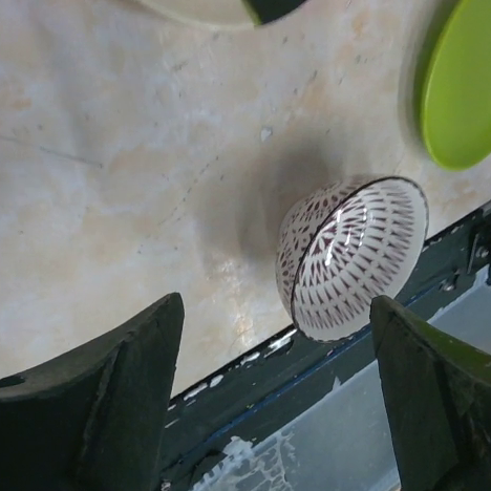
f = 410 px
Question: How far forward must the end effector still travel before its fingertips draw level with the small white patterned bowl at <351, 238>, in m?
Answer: 0.119 m.

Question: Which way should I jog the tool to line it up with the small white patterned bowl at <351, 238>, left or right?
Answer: Right.

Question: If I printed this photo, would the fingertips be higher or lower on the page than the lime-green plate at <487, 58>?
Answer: Lower.

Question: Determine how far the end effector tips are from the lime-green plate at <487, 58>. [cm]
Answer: 28.6 cm.

